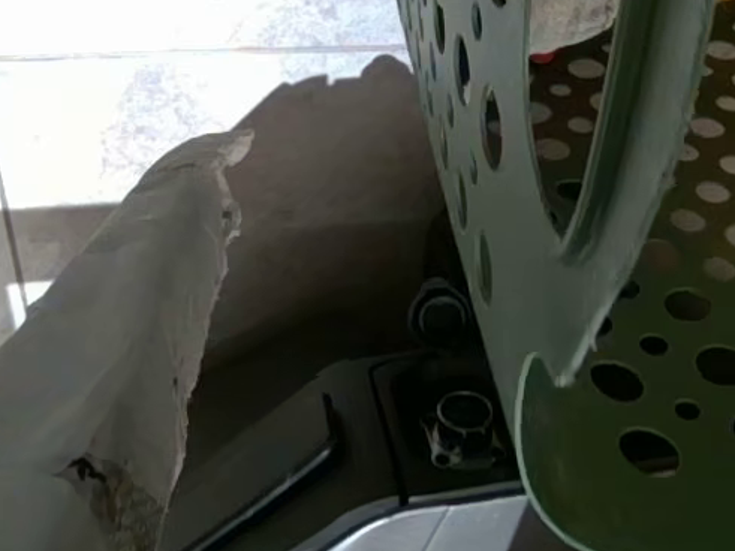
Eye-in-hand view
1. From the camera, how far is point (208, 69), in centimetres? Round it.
51cm or so.
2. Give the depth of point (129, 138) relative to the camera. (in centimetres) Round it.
The depth is 52cm.
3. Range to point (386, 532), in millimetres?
I'd say 335mm.
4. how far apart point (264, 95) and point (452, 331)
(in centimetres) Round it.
About 20cm.
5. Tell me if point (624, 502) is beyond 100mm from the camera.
Yep.
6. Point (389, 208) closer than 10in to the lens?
Nope.
